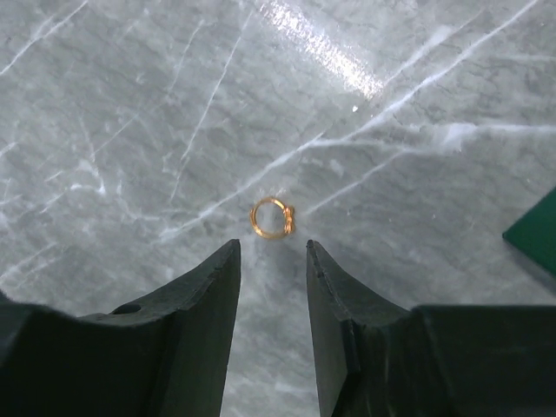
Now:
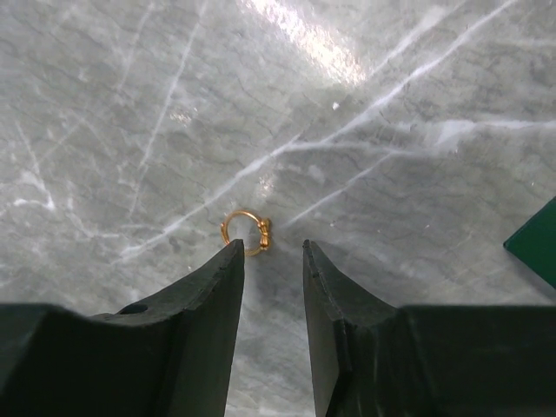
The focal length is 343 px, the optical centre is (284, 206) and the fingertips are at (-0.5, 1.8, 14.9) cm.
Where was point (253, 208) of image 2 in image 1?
[279, 197]
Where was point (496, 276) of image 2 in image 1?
[495, 264]
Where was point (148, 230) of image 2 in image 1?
[185, 214]
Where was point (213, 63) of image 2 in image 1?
[251, 70]
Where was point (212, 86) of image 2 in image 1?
[249, 89]
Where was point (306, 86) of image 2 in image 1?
[330, 91]
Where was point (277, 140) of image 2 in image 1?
[303, 137]
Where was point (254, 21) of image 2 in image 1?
[288, 35]
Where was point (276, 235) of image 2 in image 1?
[298, 221]
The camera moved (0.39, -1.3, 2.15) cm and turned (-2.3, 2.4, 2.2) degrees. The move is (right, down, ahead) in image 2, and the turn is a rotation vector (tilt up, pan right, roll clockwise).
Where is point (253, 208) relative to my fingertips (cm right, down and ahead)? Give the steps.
Same point in image 1: (279, 197)
Lens distortion: small
Without the rotation = (279, 197) rotated by (2.3, -2.4, -2.2) degrees = (264, 184)
Parallax in y = 184 - 208 = -24 px
Pixels from centre = 184 - 206 = -22 px
Depth = (focal length × move down - pixels from centre × move ahead) / parallax = (343 × (-1.3) - (-22) × 2.15) / (-24) = (-445.9 - (-47.3)) / (-24) = -398.6 / (-24) = 16.6 cm
Right of the camera = (x - centre x) × depth / focal length = (253 - 284) × 16.6 / 343 = -1.5 cm
Down from the camera = (y - centre y) × depth / focal length = (208 - 206) × 16.6 / 343 = 0.1 cm
From the fingertips = (right, down, depth) - fingertips = (-1.5, 0.1, 16.6) - (-0.5, 1.8, 14.9) = (-1.0, -1.7, 1.7) cm
Is that point where the fingertips would close? no
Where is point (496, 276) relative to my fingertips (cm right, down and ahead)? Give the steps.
Same point in image 1: (495, 264)
Lens distortion: small
Without the rotation = (495, 264) rotated by (2.3, -2.4, -2.2) degrees = (476, 241)
Parallax in y = 241 - 276 = -35 px
Pixels from centre = 241 - 206 = 35 px
Depth = (focal length × move down - pixels from centre × move ahead) / parallax = (343 × (-1.3) - 35 × 2.15) / (-35) = (-445.9 - 75.25) / (-35) = -521.15 / (-35) = 14.9 cm
Right of the camera = (x - centre x) × depth / focal length = (496 - 284) × 14.9 / 343 = 9.2 cm
Down from the camera = (y - centre y) × depth / focal length = (276 - 206) × 14.9 / 343 = 3.0 cm
From the fingertips = (right, down, depth) - fingertips = (9.2, 3.0, 14.9) - (-0.5, 1.8, 14.9) = (9.7, 1.2, 0.0) cm
Is that point where the fingertips would close? no
